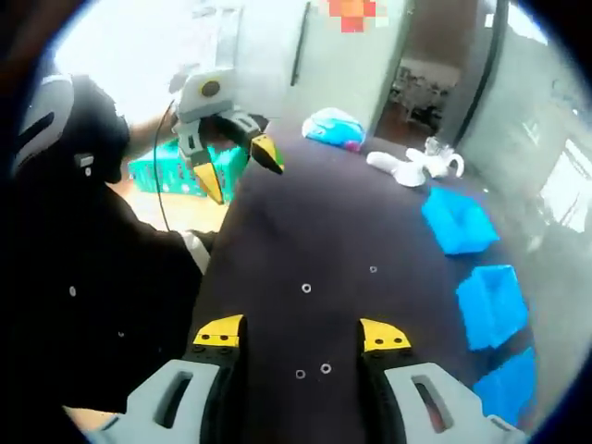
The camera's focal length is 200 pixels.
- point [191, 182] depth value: 115.7 cm
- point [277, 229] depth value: 24.9 cm
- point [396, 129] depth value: 138.4 cm
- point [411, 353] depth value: 6.3 cm
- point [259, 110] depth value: 147.4 cm
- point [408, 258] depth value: 25.3 cm
